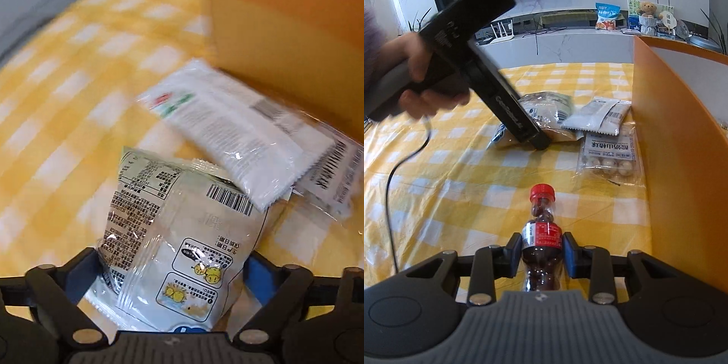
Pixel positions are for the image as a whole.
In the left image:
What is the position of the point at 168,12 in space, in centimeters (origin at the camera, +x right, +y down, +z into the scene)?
(-1.3, -17.4, 25.4)

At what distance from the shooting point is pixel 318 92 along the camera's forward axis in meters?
0.156

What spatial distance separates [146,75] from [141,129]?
54 mm

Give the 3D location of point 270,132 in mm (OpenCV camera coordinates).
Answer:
(49, -28, 150)

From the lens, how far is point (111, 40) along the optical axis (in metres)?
0.247

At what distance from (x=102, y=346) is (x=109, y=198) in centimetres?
12.8

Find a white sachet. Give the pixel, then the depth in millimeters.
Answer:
(231,131), 159 millimeters

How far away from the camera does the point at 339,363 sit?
0.152 feet

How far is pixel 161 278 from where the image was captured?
12.8cm

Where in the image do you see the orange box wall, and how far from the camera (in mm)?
(321, 58), 133 mm

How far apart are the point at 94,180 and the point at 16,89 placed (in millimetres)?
153

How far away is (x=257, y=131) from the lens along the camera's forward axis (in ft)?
0.502

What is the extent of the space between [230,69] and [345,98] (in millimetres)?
86

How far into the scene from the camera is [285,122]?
0.152m

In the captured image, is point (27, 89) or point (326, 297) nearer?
point (326, 297)

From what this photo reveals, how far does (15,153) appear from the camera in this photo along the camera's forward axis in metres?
0.208

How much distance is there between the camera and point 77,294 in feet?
0.340

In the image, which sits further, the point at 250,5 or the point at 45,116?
the point at 45,116
